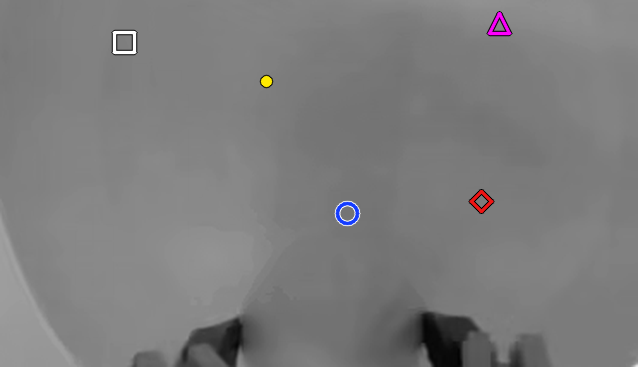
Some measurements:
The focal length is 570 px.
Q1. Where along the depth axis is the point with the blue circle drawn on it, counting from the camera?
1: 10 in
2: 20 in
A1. 1

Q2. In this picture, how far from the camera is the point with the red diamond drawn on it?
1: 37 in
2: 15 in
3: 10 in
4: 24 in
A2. 3

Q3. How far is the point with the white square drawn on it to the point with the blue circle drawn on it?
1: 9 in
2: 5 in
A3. 2

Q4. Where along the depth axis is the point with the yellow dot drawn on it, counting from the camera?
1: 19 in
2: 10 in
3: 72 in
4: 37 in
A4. 2

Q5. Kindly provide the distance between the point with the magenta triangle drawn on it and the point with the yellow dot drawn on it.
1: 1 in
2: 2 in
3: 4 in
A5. 3

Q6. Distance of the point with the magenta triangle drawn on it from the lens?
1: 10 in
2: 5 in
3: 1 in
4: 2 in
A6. 1

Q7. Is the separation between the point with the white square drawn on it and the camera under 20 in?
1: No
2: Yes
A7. 2

